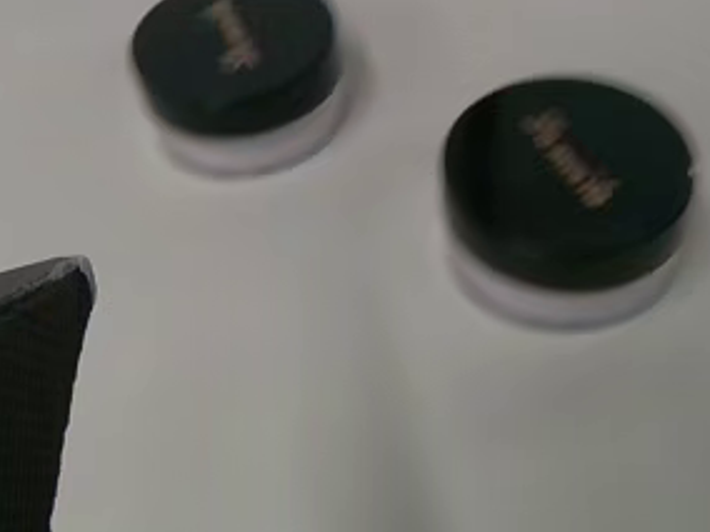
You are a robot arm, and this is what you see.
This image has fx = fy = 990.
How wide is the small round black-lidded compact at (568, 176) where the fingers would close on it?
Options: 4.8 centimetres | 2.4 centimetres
4.8 centimetres
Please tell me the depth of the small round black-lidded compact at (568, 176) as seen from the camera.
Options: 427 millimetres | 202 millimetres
202 millimetres
